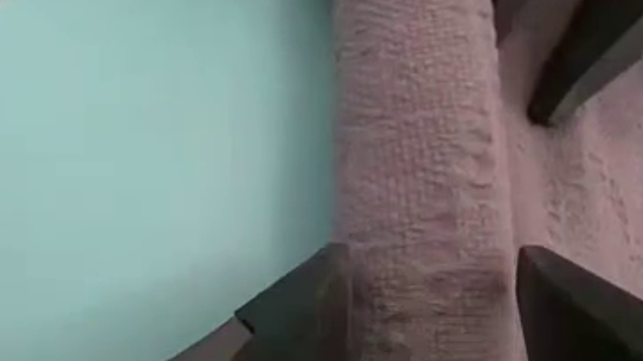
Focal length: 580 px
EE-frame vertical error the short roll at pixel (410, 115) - Up 0.02 m.
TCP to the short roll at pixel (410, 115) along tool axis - 0.03 m.
